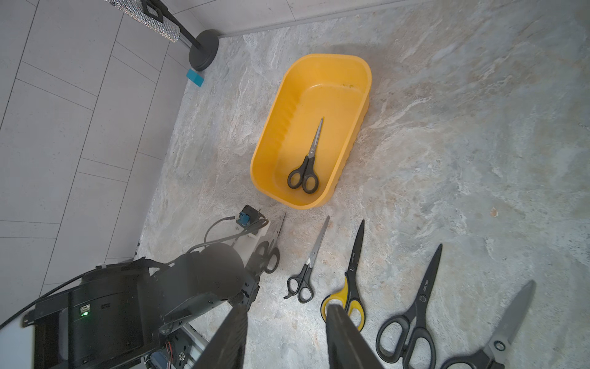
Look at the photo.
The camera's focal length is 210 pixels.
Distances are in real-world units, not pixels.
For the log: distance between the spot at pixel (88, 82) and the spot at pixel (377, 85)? 74cm
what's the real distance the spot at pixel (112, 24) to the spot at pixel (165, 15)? 18cm
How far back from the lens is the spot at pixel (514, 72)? 29cm
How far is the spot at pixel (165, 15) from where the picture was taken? 54cm
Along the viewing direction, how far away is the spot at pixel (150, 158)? 72cm
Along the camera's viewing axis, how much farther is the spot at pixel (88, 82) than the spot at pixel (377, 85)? 19cm
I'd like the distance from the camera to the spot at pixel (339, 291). 35cm
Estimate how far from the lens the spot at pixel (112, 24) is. 58cm
